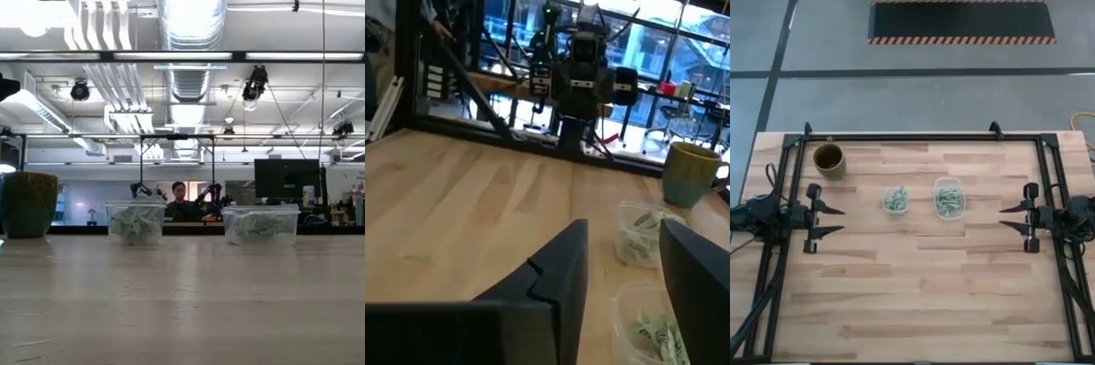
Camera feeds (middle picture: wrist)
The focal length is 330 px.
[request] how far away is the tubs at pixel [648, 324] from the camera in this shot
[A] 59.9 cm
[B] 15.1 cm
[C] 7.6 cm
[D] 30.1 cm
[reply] [D] 30.1 cm
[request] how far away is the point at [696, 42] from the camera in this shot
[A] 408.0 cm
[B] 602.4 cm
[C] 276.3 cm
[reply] [A] 408.0 cm
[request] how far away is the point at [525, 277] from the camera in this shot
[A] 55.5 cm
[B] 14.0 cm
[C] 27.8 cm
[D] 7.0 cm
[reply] [D] 7.0 cm
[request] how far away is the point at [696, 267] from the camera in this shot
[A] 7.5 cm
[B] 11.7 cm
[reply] [A] 7.5 cm
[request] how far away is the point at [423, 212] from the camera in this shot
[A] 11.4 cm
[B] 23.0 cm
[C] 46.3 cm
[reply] [C] 46.3 cm
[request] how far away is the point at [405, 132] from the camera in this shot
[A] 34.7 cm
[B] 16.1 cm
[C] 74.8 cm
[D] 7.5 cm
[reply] [C] 74.8 cm
